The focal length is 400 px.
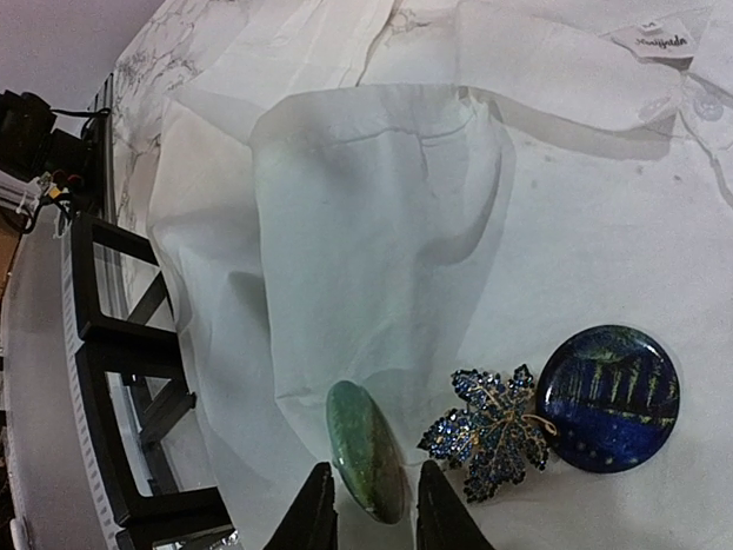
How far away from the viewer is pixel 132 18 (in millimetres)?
448

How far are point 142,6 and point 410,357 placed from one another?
24.80 inches

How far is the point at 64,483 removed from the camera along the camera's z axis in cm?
30.0

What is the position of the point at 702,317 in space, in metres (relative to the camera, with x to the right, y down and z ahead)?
(0.099, 0.013, 0.089)

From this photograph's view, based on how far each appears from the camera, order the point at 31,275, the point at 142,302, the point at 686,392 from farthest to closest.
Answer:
the point at 31,275
the point at 142,302
the point at 686,392

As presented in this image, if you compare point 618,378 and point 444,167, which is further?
point 444,167

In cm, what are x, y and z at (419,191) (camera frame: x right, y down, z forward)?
(1.7, -2.7, 12.9)

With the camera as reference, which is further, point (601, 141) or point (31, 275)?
point (31, 275)

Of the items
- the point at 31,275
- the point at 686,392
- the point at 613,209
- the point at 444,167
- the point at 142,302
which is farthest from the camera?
the point at 31,275

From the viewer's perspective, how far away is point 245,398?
0.134m

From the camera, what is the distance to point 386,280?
0.401 feet

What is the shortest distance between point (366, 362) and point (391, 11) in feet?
0.596

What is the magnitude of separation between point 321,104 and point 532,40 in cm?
9.8

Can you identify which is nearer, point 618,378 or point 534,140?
point 618,378

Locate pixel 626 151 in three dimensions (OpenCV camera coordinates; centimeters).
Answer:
(8.7, -4.1, 11.1)

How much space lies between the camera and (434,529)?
0.218ft

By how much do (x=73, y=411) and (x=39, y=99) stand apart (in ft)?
1.090

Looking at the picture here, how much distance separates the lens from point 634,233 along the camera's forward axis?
10.5cm

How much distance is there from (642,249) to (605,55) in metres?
0.079

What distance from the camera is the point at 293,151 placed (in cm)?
10.9

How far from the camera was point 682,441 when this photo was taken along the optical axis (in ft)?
0.275

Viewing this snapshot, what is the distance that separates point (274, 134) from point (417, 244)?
0.181ft

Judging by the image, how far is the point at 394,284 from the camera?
0.124m
